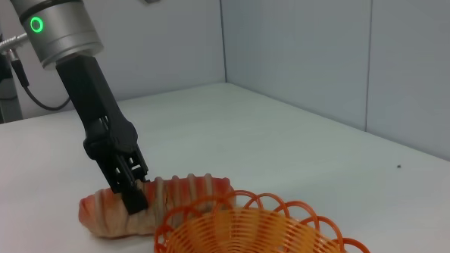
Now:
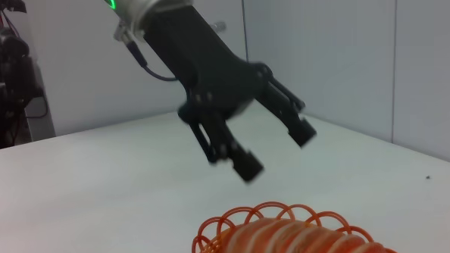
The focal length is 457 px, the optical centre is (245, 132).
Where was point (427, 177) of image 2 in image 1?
[397, 167]
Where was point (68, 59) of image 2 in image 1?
hidden
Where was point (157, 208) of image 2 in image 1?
hidden
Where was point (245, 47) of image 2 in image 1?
[221, 31]
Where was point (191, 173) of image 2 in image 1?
[161, 159]
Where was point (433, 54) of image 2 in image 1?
[407, 43]
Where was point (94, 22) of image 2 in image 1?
hidden
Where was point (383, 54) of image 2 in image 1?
[358, 43]
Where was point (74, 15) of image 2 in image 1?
out of view
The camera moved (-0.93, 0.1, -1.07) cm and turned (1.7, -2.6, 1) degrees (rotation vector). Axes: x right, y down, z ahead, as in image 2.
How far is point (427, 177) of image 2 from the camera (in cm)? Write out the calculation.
Match in image 1: (397, 167)
Lens distortion: small
With the camera's turn undone = (397, 167) rotated by (-1.7, 2.6, -1) degrees = (422, 178)
Parallax in x = 422 - 427 = -5 px, too small to triangulate
Estimated depth ≈ 55.6 cm
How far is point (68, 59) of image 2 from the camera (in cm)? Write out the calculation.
Match in image 1: hidden, so can't triangulate
Estimated depth ≈ 85.1 cm
